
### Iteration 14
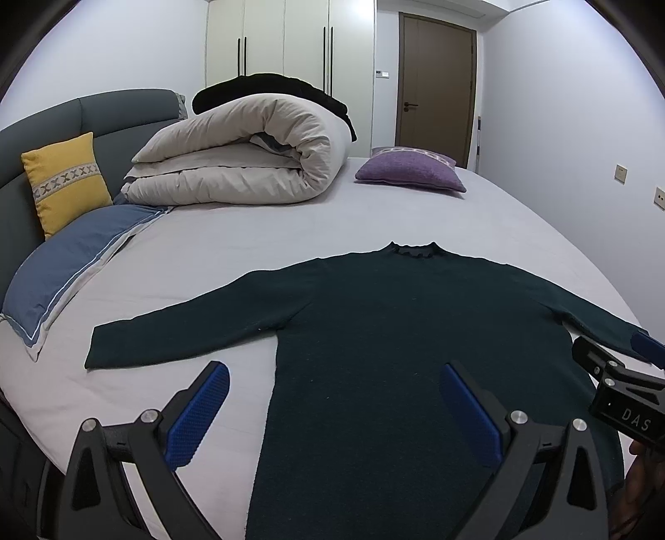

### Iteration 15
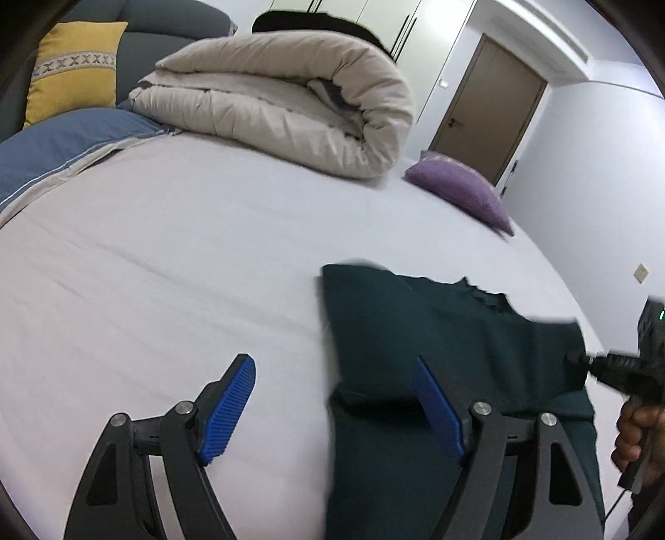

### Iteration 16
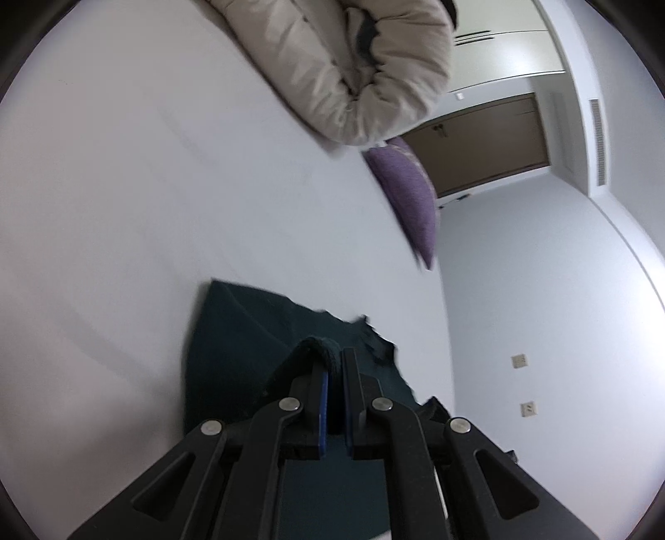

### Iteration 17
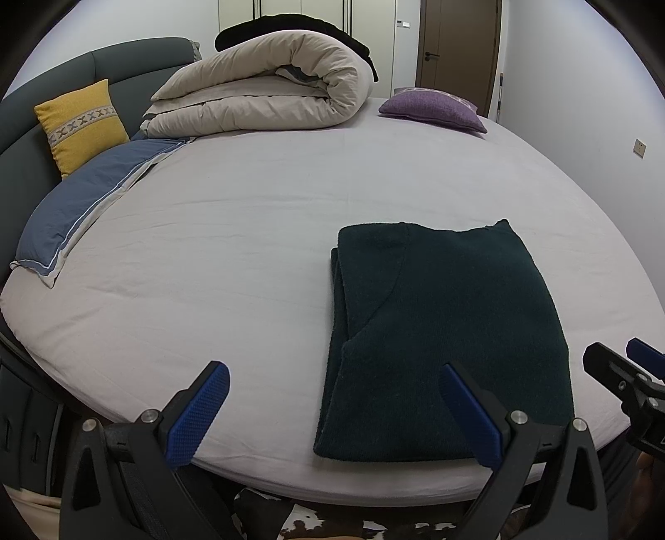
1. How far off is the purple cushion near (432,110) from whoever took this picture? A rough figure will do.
roughly 723 mm
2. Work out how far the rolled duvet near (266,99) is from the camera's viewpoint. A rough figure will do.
roughly 622 mm
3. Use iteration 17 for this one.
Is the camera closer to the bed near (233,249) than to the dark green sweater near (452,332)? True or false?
false
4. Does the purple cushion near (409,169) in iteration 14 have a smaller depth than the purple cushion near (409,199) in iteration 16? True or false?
false
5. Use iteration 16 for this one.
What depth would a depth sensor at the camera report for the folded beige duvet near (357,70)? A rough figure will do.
roughly 350 mm
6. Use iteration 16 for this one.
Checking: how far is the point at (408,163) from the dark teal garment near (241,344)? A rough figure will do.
roughly 757 mm
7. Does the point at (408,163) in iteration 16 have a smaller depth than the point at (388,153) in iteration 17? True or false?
false
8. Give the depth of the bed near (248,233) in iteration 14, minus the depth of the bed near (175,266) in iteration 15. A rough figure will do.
366 mm
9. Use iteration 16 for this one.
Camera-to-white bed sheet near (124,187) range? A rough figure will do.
roughly 119 mm
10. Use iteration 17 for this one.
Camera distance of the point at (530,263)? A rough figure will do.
roughly 235 mm
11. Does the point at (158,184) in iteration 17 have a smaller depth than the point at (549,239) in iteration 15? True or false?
true
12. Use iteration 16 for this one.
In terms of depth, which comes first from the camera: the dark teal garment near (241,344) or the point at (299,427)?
the point at (299,427)
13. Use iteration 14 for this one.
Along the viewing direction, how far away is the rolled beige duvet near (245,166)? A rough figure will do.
roughly 709 mm
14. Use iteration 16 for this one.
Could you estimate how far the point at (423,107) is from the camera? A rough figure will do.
roughly 330 mm
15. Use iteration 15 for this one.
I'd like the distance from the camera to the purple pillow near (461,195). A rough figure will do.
roughly 708 mm
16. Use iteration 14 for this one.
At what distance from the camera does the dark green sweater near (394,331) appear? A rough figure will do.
roughly 335 mm
